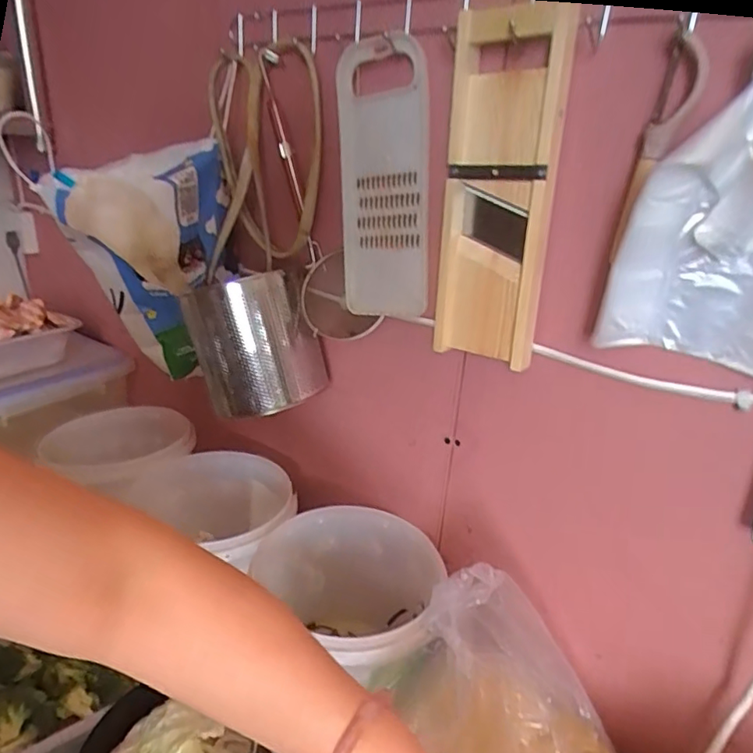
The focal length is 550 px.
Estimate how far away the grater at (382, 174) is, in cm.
58.1
